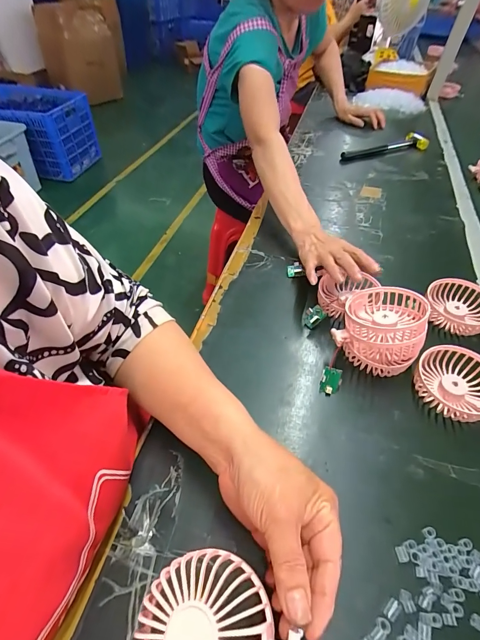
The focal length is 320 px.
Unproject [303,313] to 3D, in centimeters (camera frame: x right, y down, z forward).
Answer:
(9.0, -0.9, 46.1)

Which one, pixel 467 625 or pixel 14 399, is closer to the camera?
pixel 14 399

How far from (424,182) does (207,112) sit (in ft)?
1.77

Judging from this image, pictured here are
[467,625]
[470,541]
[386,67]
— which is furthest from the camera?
[386,67]

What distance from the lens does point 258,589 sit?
0.22m

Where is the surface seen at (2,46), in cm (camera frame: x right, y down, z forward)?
(-143.7, -165.5, 196.1)

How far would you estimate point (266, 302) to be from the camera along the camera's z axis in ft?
1.64

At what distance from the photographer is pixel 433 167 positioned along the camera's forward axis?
750 mm

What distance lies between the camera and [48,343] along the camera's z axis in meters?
0.24

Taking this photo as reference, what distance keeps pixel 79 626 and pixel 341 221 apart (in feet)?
2.17

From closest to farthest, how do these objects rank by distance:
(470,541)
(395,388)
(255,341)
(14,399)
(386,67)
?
(14,399)
(470,541)
(395,388)
(255,341)
(386,67)

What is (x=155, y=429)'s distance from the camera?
366 millimetres

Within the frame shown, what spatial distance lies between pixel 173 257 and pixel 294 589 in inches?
62.44

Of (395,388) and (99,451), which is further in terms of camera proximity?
(395,388)

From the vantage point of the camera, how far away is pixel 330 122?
0.93 m

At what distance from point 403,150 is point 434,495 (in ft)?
2.71

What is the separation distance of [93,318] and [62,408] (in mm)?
80

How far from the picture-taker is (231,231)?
3.901ft

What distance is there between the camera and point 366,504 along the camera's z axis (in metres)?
0.32

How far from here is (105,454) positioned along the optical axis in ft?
0.91

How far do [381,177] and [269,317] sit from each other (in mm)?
495

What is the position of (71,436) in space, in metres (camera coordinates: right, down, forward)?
(-0.127, 0.088, 0.245)

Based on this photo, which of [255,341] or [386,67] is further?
[386,67]
